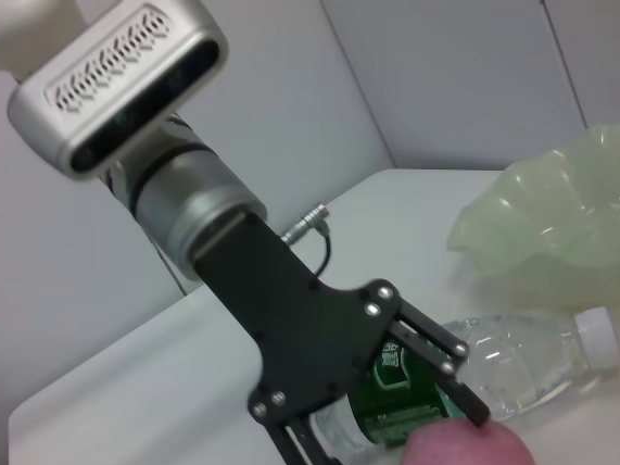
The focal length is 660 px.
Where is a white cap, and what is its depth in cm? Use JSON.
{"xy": [602, 348], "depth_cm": 35.3}
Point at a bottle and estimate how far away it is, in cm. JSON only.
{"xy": [524, 359], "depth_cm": 36.4}
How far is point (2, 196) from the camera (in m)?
0.789
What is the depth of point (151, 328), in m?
0.830
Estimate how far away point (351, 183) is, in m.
0.966
